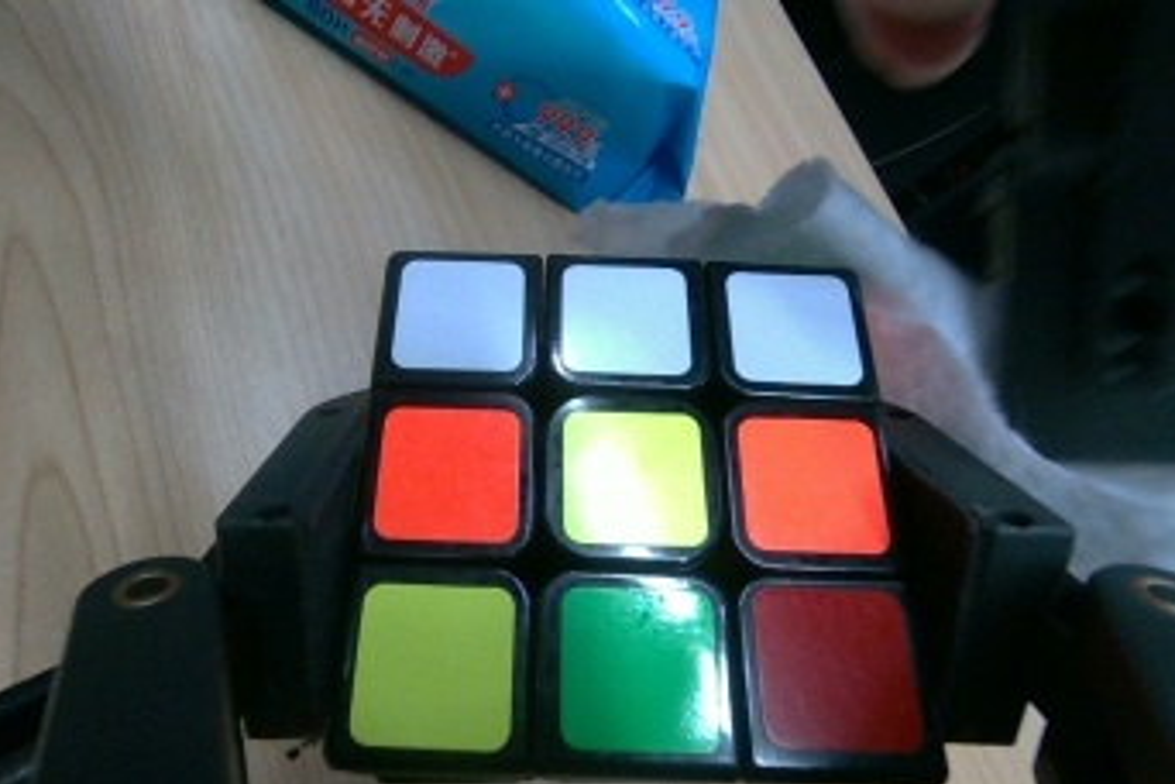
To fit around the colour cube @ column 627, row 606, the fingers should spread 2in.
